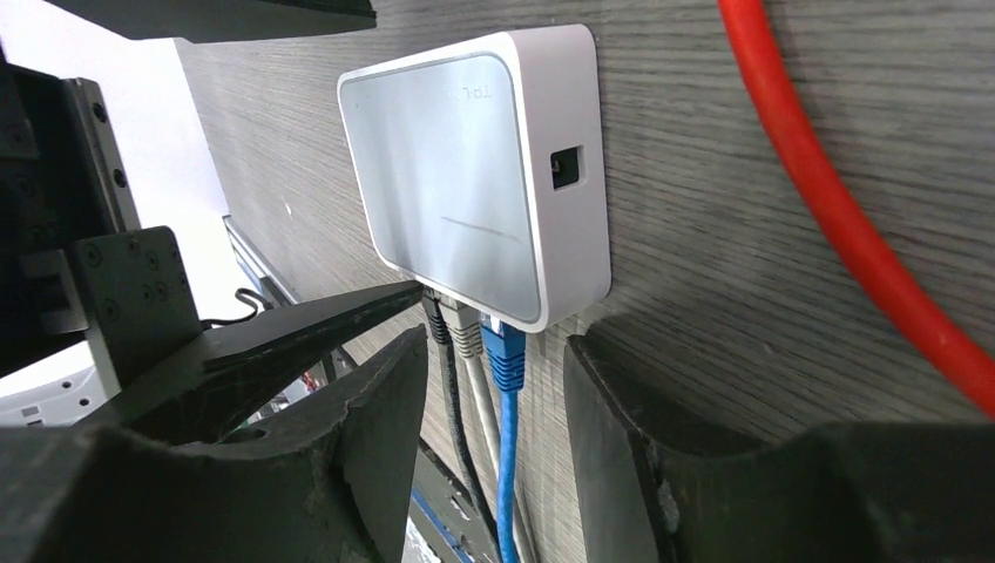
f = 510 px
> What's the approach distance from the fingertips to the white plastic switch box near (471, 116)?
0.8 in
